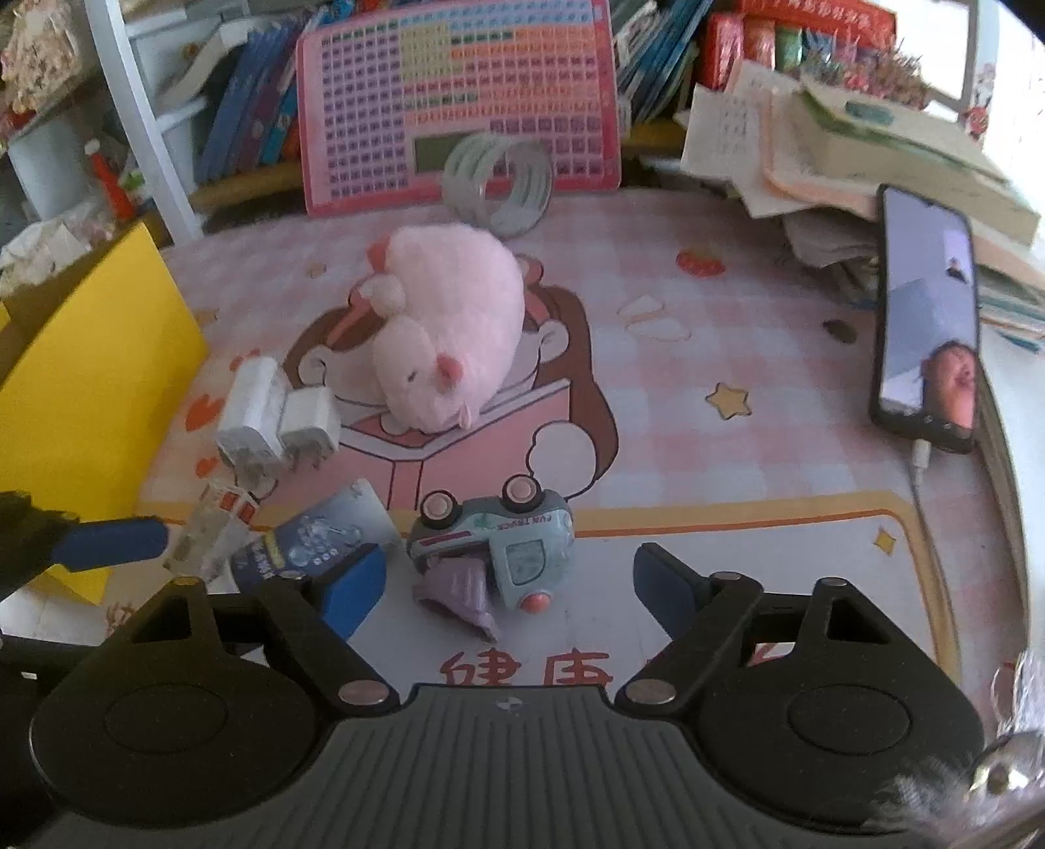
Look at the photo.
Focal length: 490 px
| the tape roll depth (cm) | 31.3 |
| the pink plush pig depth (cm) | 21.6 |
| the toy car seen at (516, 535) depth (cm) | 16.3 |
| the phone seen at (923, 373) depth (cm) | 19.2 |
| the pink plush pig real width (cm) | 6.9 |
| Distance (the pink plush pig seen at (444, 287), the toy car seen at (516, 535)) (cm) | 11.9 |
